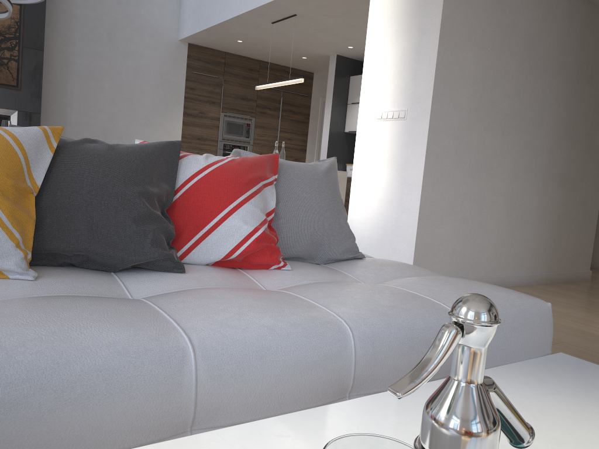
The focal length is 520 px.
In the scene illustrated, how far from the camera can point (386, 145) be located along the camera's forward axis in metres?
3.89

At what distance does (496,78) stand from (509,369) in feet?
11.3

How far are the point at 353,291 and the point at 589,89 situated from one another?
167 inches

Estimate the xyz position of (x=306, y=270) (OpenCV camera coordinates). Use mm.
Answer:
(23, 160, 1787)

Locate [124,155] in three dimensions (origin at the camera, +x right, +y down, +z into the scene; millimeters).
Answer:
(-538, -213, 1592)

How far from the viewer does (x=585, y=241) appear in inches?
197

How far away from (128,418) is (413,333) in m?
0.75

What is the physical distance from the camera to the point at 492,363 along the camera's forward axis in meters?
1.58

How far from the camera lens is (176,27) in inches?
287

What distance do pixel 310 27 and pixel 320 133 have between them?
297 centimetres

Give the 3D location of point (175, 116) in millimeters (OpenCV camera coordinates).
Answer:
(-1787, -1552, 7458)

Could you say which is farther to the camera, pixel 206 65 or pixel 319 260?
pixel 206 65

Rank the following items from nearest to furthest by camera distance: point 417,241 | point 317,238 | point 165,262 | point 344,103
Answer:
point 165,262
point 317,238
point 417,241
point 344,103

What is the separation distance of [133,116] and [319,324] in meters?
6.56

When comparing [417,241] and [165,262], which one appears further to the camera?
[417,241]

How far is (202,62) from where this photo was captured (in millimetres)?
7581

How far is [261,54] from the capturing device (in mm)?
7732

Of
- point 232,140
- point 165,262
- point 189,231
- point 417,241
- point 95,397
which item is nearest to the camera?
point 95,397

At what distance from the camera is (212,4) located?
6.44 metres

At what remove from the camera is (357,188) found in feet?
13.6

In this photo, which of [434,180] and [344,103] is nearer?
[434,180]

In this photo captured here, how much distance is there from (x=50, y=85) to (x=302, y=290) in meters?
6.19

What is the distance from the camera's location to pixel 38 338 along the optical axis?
36.6 inches
